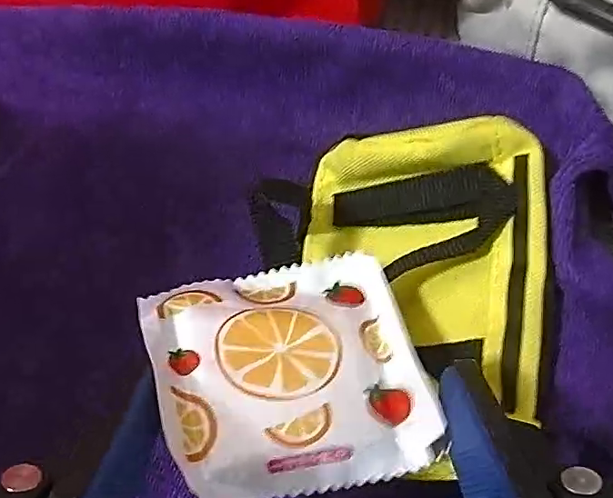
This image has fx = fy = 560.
Of pixel (179, 222) and pixel (266, 377), the camera is farther from pixel (179, 222).
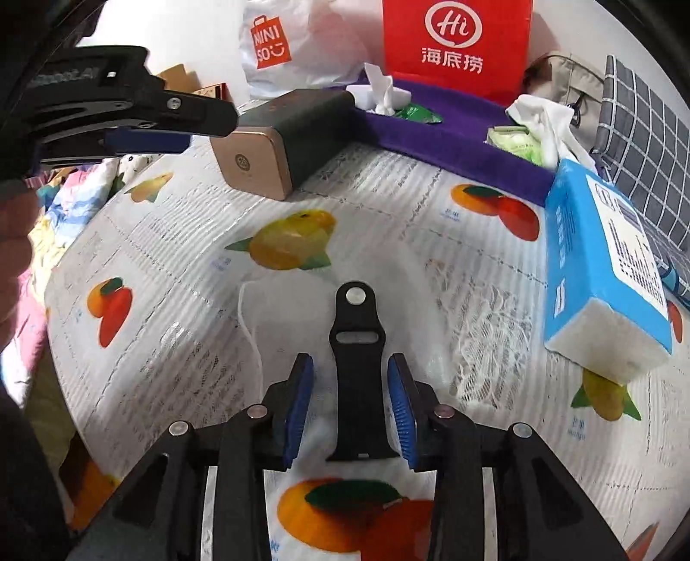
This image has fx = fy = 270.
Of pixel (310, 188) and pixel (459, 406), the camera is farther from pixel (310, 188).
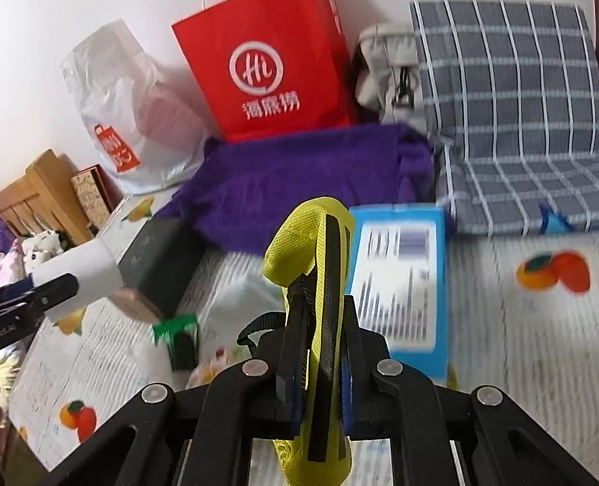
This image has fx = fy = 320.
Of pixel (398, 274) and pixel (302, 340), the camera is farther from pixel (398, 274).
